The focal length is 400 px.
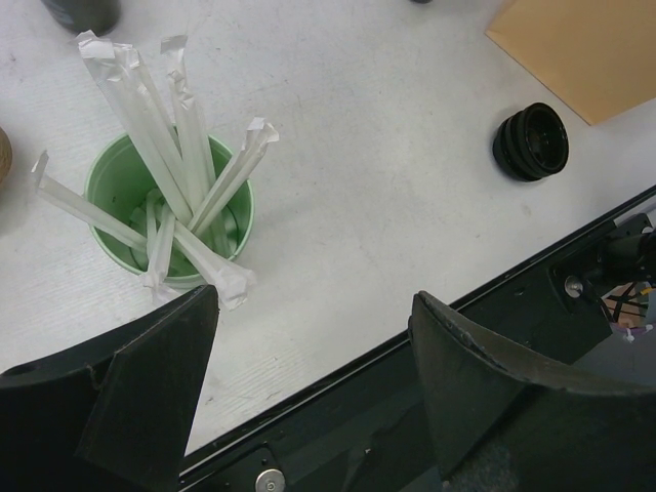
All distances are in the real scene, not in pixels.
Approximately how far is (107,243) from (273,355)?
215 millimetres

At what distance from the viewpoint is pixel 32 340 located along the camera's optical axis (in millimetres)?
357

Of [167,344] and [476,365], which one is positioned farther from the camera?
[167,344]

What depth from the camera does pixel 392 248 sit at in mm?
467

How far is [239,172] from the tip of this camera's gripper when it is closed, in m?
0.142

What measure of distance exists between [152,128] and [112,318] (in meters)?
0.215

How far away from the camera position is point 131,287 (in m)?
0.386

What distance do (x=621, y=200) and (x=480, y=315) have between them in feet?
0.984

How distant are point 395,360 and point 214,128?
1.051 feet

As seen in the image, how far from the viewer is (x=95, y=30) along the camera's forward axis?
391 millimetres

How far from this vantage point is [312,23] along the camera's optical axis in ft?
1.558

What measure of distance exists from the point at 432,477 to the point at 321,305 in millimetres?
230

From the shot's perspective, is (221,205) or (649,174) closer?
(221,205)

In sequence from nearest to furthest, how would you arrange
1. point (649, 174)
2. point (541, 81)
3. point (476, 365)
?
1. point (476, 365)
2. point (541, 81)
3. point (649, 174)

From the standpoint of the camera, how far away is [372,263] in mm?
458

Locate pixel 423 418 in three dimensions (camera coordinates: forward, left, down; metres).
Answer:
(0.451, -0.110, 0.189)

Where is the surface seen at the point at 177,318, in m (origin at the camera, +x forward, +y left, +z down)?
(0.111, 0.041, 0.019)

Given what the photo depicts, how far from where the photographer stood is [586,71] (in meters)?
0.512

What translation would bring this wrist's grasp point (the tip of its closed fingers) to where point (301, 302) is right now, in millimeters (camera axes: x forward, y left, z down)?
(281, 21, 38)

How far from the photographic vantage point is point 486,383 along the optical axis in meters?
0.078

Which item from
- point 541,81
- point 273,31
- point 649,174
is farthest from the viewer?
point 649,174

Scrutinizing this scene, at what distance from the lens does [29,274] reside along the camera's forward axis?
36.3 cm

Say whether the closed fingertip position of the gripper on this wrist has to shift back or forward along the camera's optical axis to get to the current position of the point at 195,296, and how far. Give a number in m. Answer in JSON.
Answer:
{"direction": "back", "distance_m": 0.020}

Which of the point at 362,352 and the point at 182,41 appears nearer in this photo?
the point at 182,41

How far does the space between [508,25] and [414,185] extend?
25.3 cm

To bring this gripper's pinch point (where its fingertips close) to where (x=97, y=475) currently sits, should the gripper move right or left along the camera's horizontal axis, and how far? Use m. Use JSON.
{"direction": "left", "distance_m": 0.039}

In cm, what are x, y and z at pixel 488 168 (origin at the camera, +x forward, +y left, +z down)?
(51.9, -21.0, -10.6)
